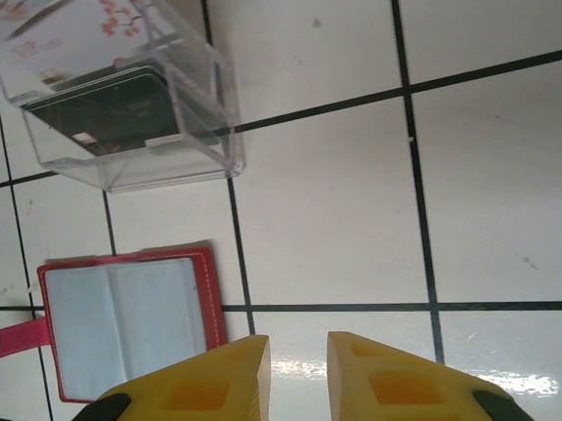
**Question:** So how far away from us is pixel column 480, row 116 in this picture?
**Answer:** 16.1 cm.

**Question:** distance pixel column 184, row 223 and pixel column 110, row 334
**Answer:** 9.5 cm.

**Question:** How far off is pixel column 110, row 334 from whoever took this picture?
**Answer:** 25.7 cm.

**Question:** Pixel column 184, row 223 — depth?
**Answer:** 23.4 cm.

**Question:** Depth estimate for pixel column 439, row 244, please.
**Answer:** 17.3 cm.

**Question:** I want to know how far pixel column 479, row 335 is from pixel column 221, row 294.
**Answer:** 13.6 cm.

